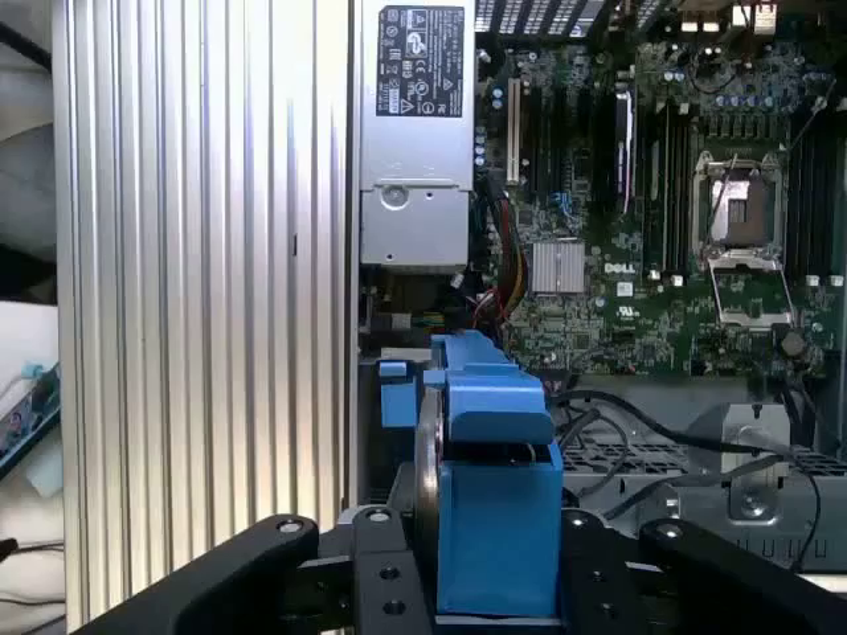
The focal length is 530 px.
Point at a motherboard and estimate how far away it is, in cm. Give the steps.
Pixel: (702, 267)
Edge pixels: (658, 373), (661, 43)
Size in pixels = √((661 - 658)² + (373 - 43)²) = 330 px
Actual size ≈ 28.3 cm
Depth = focal length · actual size / size in pixels = 530 · 28.3 / 330 = 45.5 cm
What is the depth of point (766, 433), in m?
0.37
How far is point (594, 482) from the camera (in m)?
0.38
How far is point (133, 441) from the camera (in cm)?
47.8
